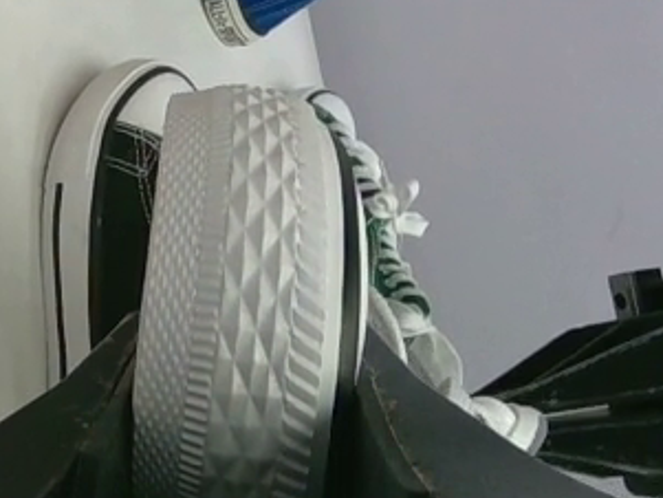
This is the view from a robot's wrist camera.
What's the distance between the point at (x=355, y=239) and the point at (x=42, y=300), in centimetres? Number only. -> 26.0
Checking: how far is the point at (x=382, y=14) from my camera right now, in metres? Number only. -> 0.842
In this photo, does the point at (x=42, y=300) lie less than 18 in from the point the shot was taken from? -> yes
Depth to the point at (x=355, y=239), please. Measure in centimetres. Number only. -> 11.4
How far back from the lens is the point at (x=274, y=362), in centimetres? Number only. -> 10.3
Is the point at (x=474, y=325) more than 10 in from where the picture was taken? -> yes
